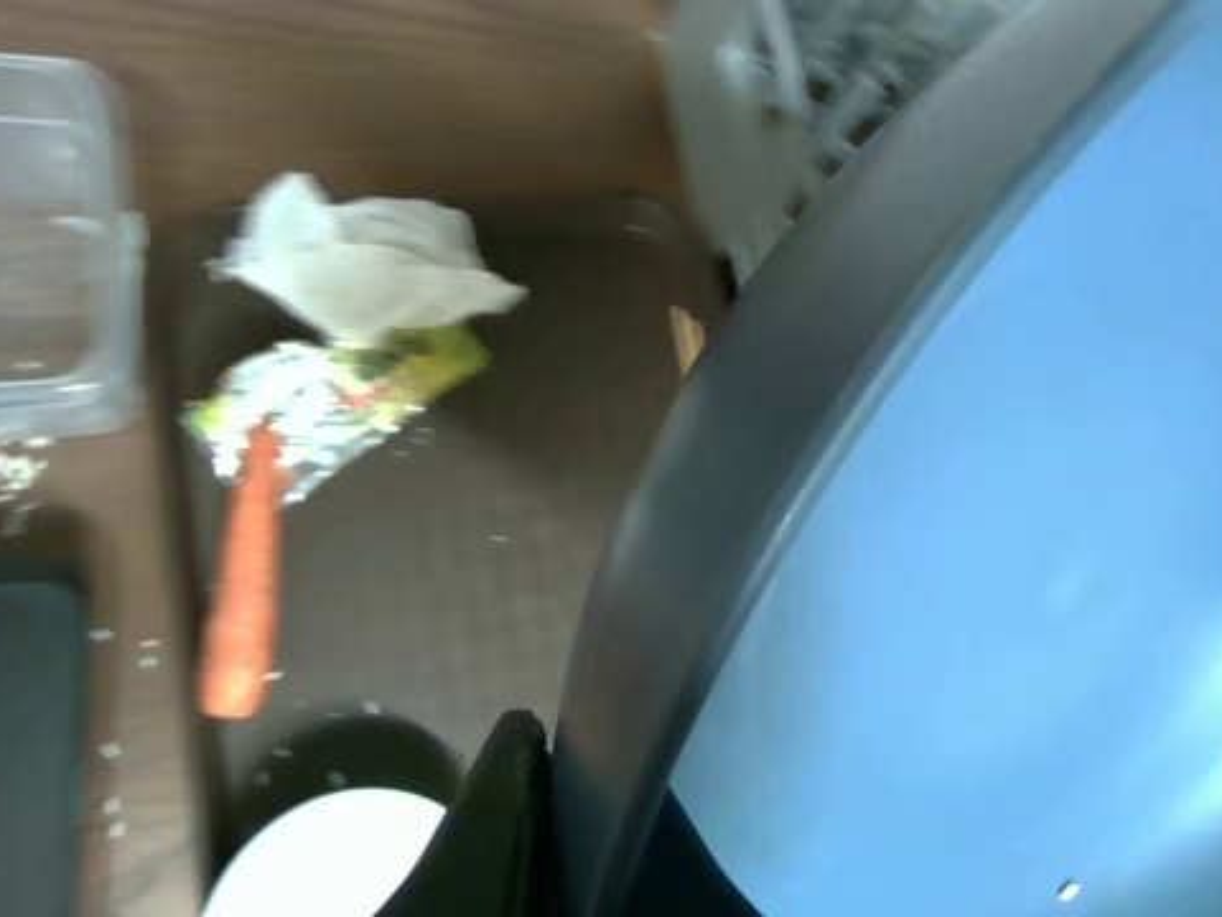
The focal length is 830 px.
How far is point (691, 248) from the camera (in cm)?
47.4
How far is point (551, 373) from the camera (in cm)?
44.1
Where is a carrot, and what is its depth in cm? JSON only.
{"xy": [238, 661], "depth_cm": 34.6}
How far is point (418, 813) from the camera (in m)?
0.341
